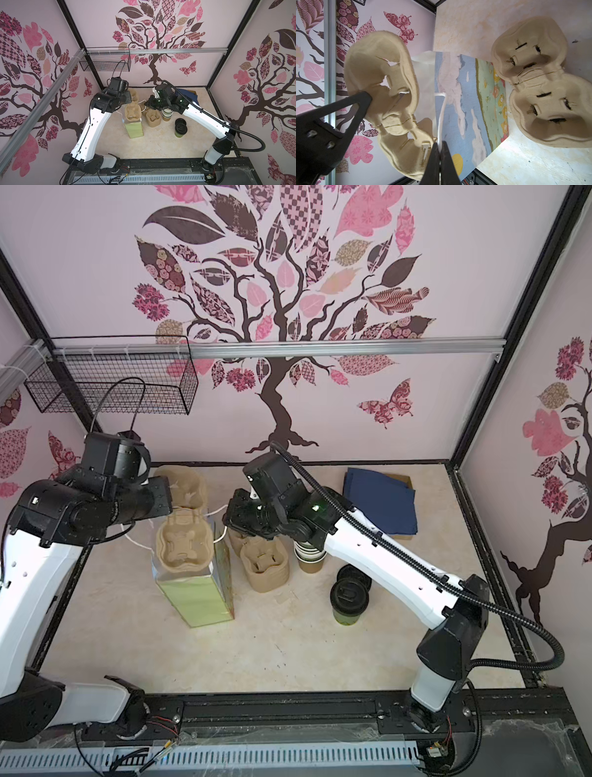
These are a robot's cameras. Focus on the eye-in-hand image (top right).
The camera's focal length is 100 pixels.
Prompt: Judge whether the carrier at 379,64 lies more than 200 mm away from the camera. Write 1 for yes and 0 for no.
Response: 0

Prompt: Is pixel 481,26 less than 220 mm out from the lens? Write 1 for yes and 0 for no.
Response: 0

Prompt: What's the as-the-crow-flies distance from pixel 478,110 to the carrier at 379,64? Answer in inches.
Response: 7.5 in

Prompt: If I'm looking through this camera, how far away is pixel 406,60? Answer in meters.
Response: 0.112 m

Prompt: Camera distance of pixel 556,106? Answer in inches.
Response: 7.4 in

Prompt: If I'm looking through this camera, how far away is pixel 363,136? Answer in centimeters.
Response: 50.2 cm

